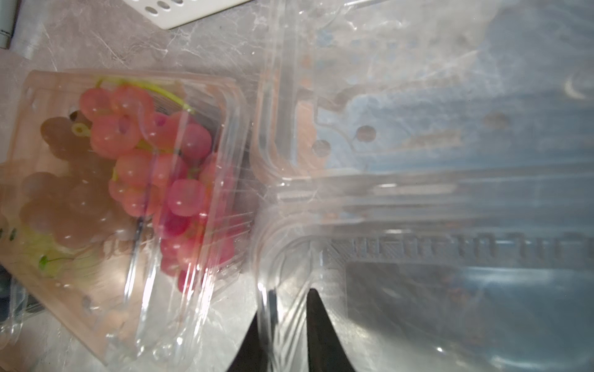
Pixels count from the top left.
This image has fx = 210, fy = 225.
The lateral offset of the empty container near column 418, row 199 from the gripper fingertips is 7.0 centimeters to the right.
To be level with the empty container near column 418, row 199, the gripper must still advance 3.7 centimeters.
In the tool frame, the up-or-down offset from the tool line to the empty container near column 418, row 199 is 2.8 centimeters up.
